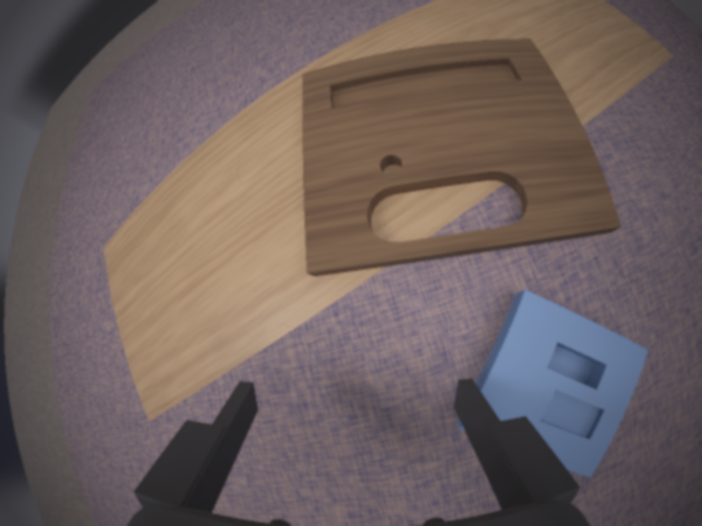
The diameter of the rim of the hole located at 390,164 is 0.015 m.
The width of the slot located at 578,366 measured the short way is 0.015 m.
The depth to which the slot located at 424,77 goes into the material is 0.008 m.
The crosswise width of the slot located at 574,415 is 0.019 m.
